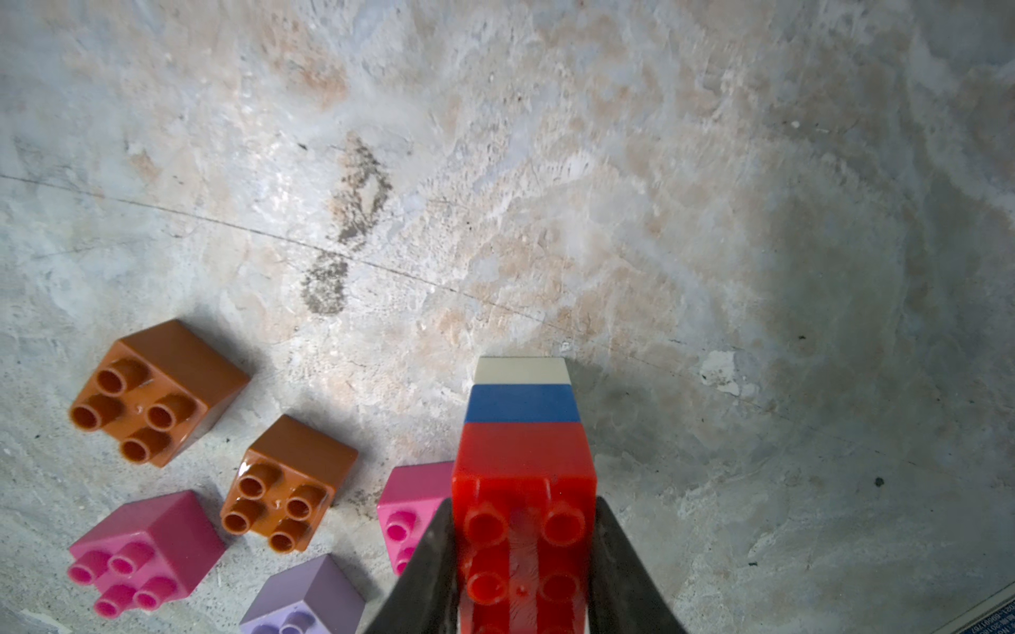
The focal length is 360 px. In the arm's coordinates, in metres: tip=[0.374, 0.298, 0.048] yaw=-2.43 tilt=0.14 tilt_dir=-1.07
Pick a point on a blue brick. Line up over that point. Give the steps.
Blue brick: pixel (498, 403)
Going straight down, the gripper lands at: (519, 515)
Gap right in the picture ≈ -0.006 m
Gap up in the picture ≈ 0.024 m
Picture right, in the arm's axes = (cos(yaw), sin(yaw)) = (cos(-2.43), sin(-2.43)) = (-0.757, -0.653)
Picture up, in the arm's axes = (-sin(yaw), cos(yaw)) = (0.653, -0.757)
Move = gap right × picture right + gap up × picture up = -0.006 × (-0.757, -0.653) + 0.024 × (0.653, -0.757) = (0.020, -0.014) m
New position = tip + move = (0.374, 0.298) + (0.020, -0.014) = (0.394, 0.284) m
Length of the move = √(0.020² + (-0.014)²) = 0.024 m
Lined up before moving (within 0.02 m)? 0.024 ≥ 0.02, so no
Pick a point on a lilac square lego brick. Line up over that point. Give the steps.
Lilac square lego brick: pixel (308, 599)
Going straight down, the gripper lands at: (519, 515)
Gap right in the picture ≈ -0.082 m
Gap up in the picture ≈ -0.066 m
Picture right, in the arm's axes = (cos(yaw), sin(yaw)) = (cos(-2.43), sin(-2.43)) = (-0.757, -0.653)
Picture up, in the arm's axes = (-sin(yaw), cos(yaw)) = (0.653, -0.757)
Move = gap right × picture right + gap up × picture up = -0.082 × (-0.757, -0.653) + (-0.066) × (0.653, -0.757) = (0.019, 0.104) m
New position = tip + move = (0.374, 0.298) + (0.019, 0.104) = (0.393, 0.402) m
Length of the move = √(0.019² + 0.104²) = 0.106 m
Lined up before moving (within 0.02 m)? 0.106 ≥ 0.02, so no
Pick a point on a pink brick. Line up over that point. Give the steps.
Pink brick: pixel (146, 556)
Going straight down, the gripper lands at: (519, 515)
Gap right in the picture ≈ -0.135 m
Gap up in the picture ≈ -0.041 m
Picture right, in the arm's axes = (cos(yaw), sin(yaw)) = (cos(-2.43), sin(-2.43)) = (-0.757, -0.653)
Picture up, in the arm's axes = (-sin(yaw), cos(yaw)) = (0.653, -0.757)
Move = gap right × picture right + gap up × picture up = -0.135 × (-0.757, -0.653) + (-0.041) × (0.653, -0.757) = (0.075, 0.119) m
New position = tip + move = (0.374, 0.298) + (0.075, 0.119) = (0.449, 0.417) m
Length of the move = √(0.075² + 0.119²) = 0.141 m
Lined up before moving (within 0.02 m)? 0.141 ≥ 0.02, so no
